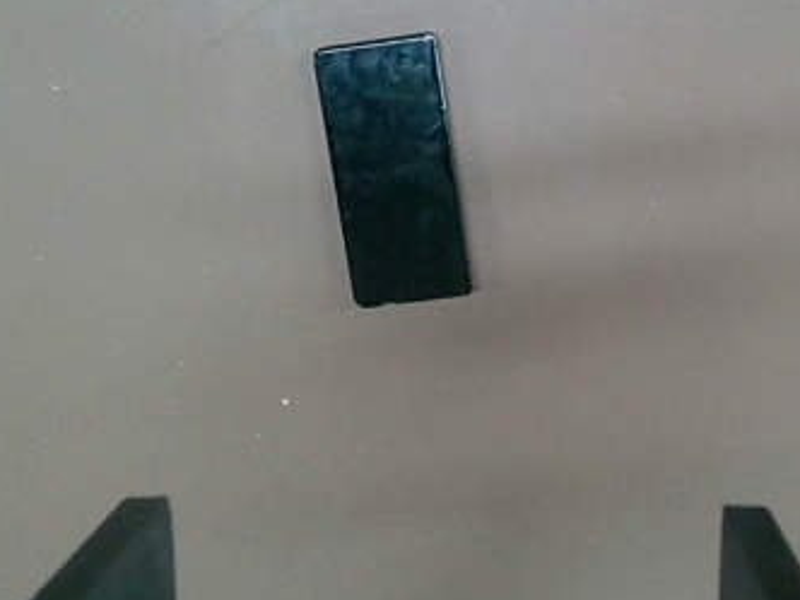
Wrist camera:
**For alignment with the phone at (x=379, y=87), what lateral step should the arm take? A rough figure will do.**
left 7 cm

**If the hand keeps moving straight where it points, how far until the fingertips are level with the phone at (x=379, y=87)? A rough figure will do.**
approx. 39 cm

